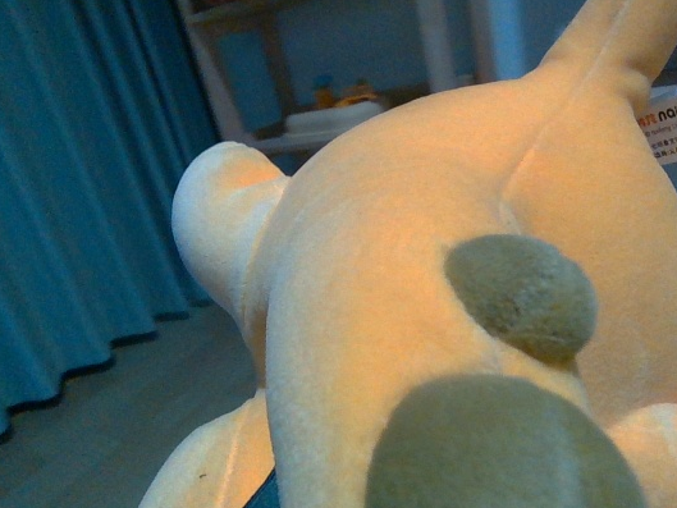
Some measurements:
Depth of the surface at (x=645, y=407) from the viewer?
approx. 4.2 in
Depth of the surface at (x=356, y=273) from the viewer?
approx. 2.8 in
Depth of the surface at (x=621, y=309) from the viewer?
approx. 4.3 in
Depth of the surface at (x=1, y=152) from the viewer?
approx. 46.3 in
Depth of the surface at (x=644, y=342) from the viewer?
approx. 4.3 in
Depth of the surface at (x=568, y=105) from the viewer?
approx. 4.9 in
